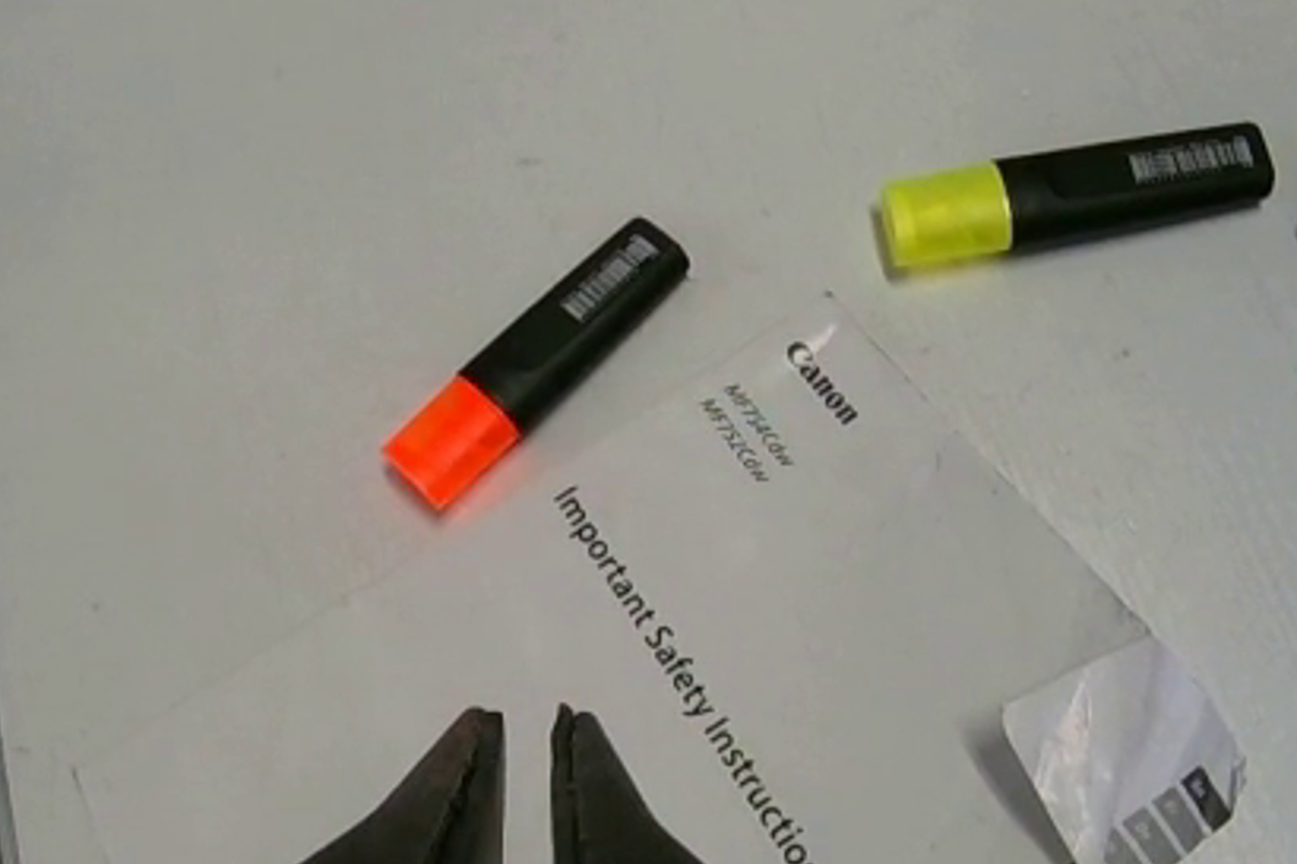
[request] i wonder if the yellow cap at (941, 219) is wider than 0.06 meters
[reply] no
[request] i wonder if the orange-capped marker at (520, 378) is wider than 0.04 meters
[reply] no
[request] Which is physically bigger? the yellow cap at (941, 219) or the orange-capped marker at (520, 378)
[reply] orange-capped marker
